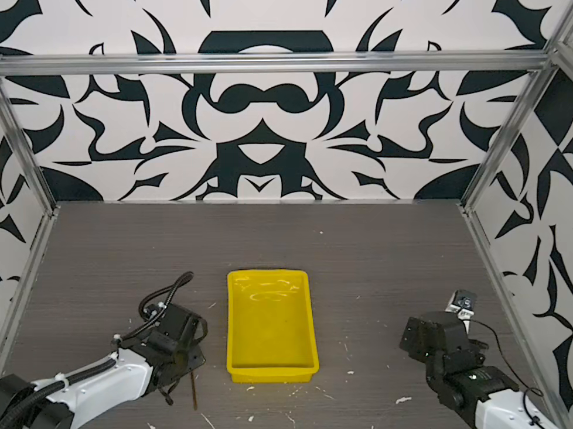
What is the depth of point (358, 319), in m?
1.012
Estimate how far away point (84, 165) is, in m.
1.183
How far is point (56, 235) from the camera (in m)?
1.208
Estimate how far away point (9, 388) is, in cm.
46.9
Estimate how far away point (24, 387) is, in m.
0.474
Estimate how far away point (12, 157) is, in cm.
111.4
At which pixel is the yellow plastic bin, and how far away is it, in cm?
(271, 335), 97.1 cm
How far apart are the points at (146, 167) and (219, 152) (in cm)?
20.4
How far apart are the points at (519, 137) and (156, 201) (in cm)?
95.0
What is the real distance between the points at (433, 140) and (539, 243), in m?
0.349
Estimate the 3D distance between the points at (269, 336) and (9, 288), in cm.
64.7
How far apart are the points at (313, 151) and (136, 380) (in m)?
0.774
